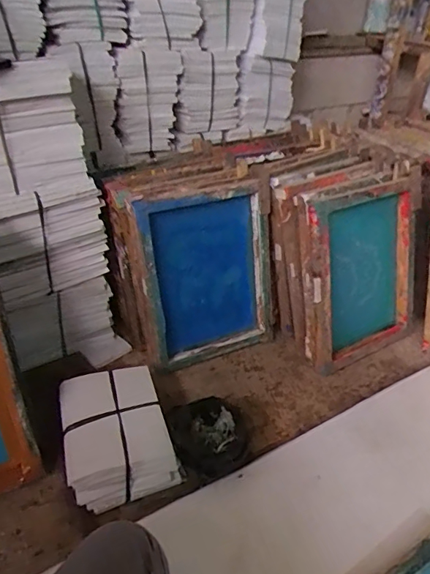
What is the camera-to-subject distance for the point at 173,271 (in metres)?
1.134

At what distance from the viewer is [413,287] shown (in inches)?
50.45

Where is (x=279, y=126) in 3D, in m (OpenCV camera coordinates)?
(0.206, -0.512, 1.470)

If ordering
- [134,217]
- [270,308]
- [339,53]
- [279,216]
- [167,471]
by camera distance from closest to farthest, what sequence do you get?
[167,471] → [134,217] → [279,216] → [270,308] → [339,53]

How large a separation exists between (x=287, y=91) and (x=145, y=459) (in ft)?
3.629

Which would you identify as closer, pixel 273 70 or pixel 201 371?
pixel 201 371

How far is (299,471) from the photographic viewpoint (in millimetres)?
930

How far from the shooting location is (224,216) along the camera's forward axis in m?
1.125

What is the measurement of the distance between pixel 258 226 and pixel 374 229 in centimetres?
29.8

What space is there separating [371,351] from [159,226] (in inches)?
26.21

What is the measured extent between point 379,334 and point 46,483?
91.0 centimetres

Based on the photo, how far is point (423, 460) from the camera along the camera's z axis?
0.941 meters

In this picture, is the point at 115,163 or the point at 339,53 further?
the point at 339,53

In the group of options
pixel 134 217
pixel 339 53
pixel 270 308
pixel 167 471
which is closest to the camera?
pixel 167 471

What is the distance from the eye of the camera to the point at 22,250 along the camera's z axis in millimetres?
990

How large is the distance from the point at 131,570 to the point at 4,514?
320 millimetres

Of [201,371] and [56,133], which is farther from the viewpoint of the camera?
[201,371]

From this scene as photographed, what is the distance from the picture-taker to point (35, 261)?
1018 mm

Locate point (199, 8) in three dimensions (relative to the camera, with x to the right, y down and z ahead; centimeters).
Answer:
(-3.8, -67.9, 112.5)

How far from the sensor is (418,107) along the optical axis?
68.82 inches

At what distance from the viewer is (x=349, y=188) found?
1110 millimetres

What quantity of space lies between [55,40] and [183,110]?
372 mm

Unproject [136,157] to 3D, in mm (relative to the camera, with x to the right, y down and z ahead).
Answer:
(-211, -348, 1236)
